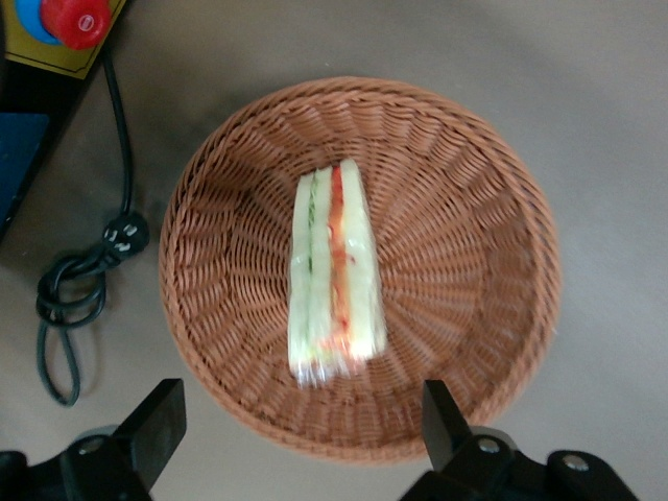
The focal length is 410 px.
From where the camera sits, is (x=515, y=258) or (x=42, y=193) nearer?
(x=515, y=258)

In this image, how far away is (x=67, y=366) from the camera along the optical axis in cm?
41.4

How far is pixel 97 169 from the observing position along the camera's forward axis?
0.362 meters

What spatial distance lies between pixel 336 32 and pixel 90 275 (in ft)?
0.998

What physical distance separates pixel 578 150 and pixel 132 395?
46.3 centimetres

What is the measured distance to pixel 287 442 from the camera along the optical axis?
0.332 metres

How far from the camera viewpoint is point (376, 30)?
307mm

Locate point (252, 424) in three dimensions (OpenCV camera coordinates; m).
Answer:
(-0.070, 0.138, 0.331)

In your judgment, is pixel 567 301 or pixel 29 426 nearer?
pixel 567 301

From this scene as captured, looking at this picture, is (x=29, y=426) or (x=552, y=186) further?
(x=29, y=426)

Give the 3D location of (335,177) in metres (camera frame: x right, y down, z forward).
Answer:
(-0.001, -0.056, 0.292)

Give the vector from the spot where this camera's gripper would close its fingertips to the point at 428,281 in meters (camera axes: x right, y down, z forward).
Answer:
(0.086, -0.032, 0.162)

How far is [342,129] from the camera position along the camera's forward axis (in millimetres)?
303

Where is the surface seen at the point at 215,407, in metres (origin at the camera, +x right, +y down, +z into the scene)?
(-0.120, 0.150, 0.399)

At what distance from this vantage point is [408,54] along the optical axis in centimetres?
30.7

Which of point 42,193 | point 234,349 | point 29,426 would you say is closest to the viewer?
point 234,349

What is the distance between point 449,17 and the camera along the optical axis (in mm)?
298

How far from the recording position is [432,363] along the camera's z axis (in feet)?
1.120

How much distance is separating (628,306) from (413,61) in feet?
0.852

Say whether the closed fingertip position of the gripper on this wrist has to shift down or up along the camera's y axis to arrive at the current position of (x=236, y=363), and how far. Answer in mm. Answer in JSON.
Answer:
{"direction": "down", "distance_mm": 40}

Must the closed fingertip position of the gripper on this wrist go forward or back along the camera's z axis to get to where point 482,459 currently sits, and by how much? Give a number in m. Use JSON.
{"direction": "back", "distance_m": 0.065}

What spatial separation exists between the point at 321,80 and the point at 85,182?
0.807 ft

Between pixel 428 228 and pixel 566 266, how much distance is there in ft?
0.385

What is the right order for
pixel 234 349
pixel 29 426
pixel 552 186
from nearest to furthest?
pixel 552 186
pixel 234 349
pixel 29 426

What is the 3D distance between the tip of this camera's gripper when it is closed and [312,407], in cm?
20.4

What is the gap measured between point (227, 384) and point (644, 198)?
359 millimetres

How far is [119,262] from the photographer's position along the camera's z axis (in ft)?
1.197
